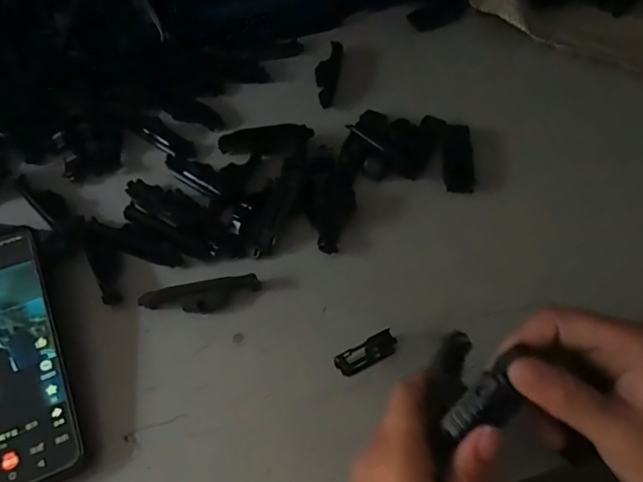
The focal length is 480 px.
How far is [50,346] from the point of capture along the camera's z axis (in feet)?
0.993

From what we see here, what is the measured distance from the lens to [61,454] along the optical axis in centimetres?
27.7

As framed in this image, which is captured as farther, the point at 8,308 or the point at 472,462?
the point at 8,308

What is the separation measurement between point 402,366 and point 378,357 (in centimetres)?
1.7

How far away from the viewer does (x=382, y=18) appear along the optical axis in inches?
19.26

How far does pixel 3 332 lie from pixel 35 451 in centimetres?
7.8

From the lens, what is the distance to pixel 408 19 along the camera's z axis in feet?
1.600

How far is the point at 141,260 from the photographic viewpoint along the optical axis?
348 mm

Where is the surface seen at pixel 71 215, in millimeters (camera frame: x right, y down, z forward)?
(-191, -20, 366)

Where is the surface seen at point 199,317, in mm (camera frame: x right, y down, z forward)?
(-84, 53, 330)

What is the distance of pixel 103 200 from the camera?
377 mm

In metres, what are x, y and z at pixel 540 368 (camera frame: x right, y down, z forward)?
(0.098, 0.057, 0.214)

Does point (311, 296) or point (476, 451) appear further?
point (311, 296)

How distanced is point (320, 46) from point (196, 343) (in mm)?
307

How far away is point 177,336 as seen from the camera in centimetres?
32.4

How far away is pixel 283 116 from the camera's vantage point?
42.2 cm

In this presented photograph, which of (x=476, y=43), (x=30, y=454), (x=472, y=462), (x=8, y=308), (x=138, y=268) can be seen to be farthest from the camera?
(x=476, y=43)

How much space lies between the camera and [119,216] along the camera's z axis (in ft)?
1.197

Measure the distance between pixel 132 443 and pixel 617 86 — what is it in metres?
0.489

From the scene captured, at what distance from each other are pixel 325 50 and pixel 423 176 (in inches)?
6.77

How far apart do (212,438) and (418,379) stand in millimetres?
134

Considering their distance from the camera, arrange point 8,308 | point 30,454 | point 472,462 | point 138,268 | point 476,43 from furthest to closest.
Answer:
point 476,43, point 138,268, point 8,308, point 30,454, point 472,462
